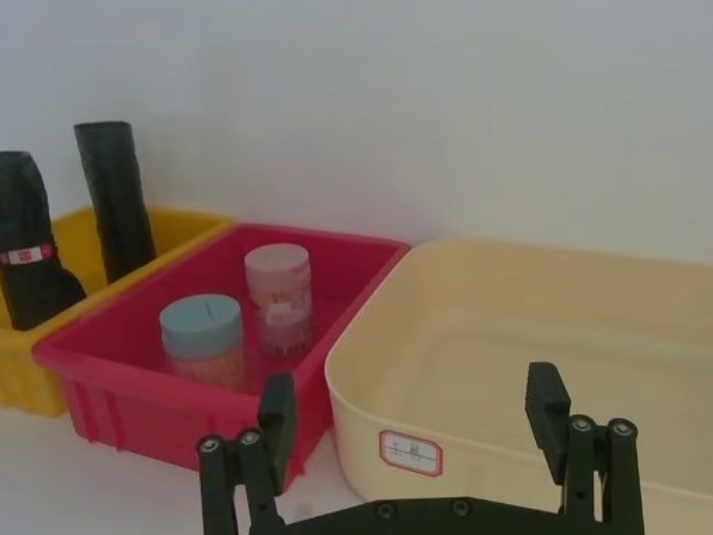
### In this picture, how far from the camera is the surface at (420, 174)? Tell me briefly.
The surface at (420, 174) lies at roughly 18.3 in from the camera.

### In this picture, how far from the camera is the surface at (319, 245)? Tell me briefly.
The surface at (319, 245) lies at roughly 19.6 in from the camera.

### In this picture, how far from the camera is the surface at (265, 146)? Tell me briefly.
The surface at (265, 146) lies at roughly 20.0 in from the camera.

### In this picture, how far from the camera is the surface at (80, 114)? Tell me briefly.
The surface at (80, 114) lies at roughly 22.7 in from the camera.

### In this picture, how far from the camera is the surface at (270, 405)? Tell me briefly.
The surface at (270, 405) lies at roughly 6.3 in from the camera.

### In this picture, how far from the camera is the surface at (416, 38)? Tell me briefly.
The surface at (416, 38) lies at roughly 16.6 in from the camera.

